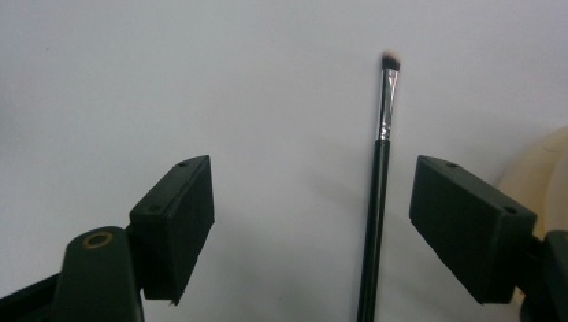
Prompt: What's the distance to the spot at x=398, y=117 from the camera position? No need to be exact. Don't use digits.
Response: Sixteen centimetres

Prompt: What's the distance to the spot at x=223, y=287 from the camera position? No need to be exact. Don't use digits.
Response: Fifteen centimetres

Prompt: What's the distance to the spot at x=54, y=118 from the camera position? No need to be exact. Don't use digits.
Response: Nineteen centimetres

Prompt: What's the distance to the spot at x=411, y=292 from the camera position? No need to be exact. Don't use digits.
Response: Fourteen centimetres

Prompt: What's the distance to the spot at x=15, y=140 from the camera position? No need to be exact. Don't use digits.
Response: Nineteen centimetres

